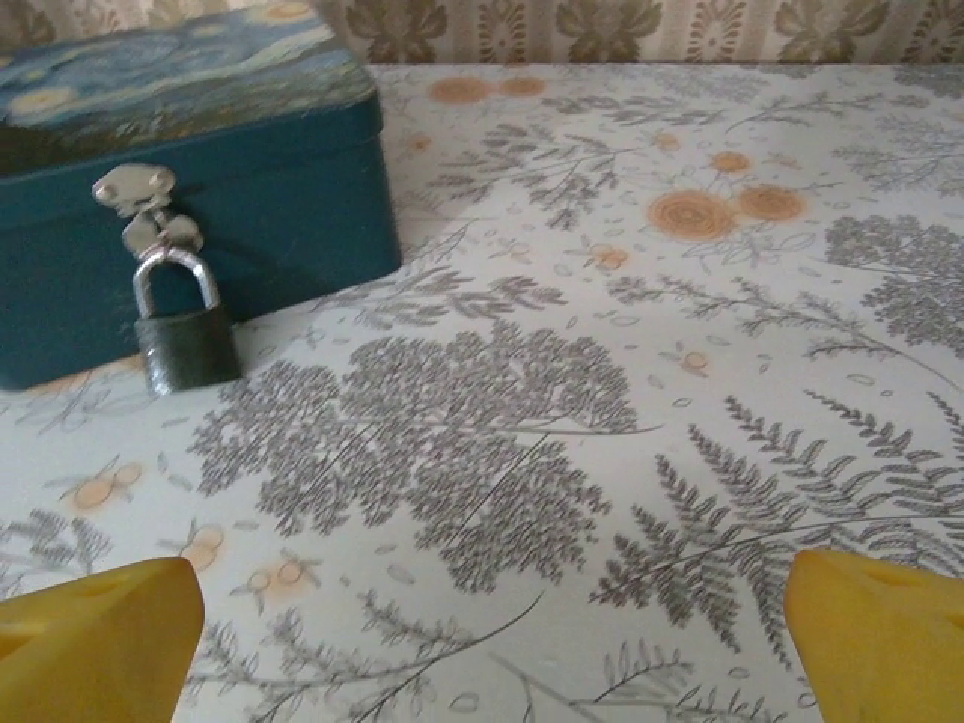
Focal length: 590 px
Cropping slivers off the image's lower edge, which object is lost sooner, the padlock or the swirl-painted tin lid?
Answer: the padlock
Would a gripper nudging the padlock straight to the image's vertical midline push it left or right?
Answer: right
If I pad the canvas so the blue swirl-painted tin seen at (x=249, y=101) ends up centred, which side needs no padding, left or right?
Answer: right
